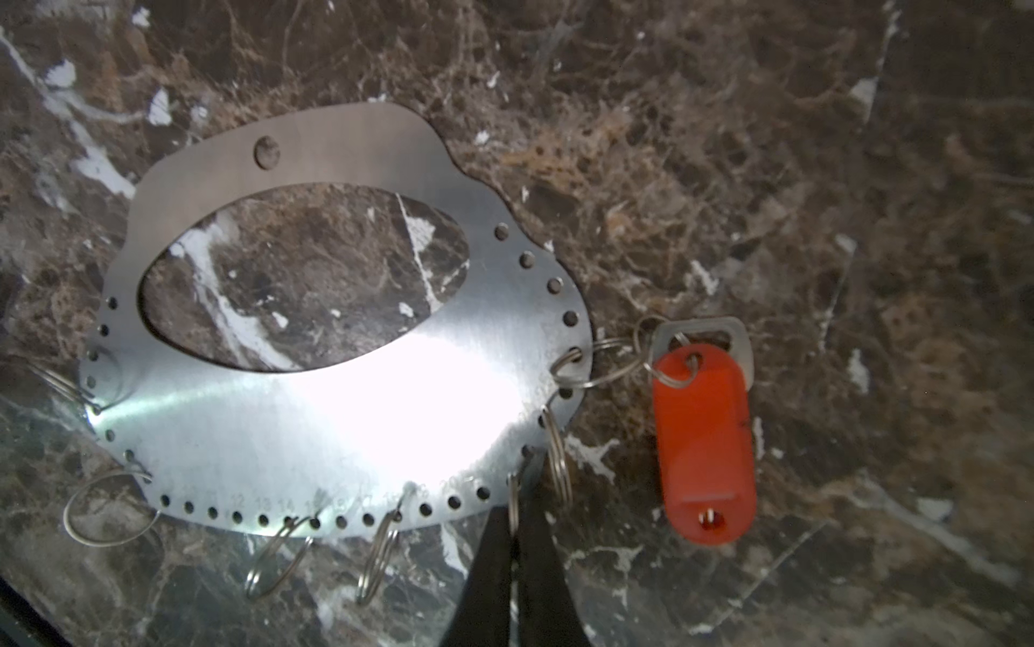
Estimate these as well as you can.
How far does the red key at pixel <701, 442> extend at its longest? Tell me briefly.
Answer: I make the red key at pixel <701, 442> about 1.9 inches.
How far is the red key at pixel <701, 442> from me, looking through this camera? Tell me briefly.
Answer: Around 3.4 inches.
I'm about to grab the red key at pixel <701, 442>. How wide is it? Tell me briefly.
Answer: About 0.9 inches across.
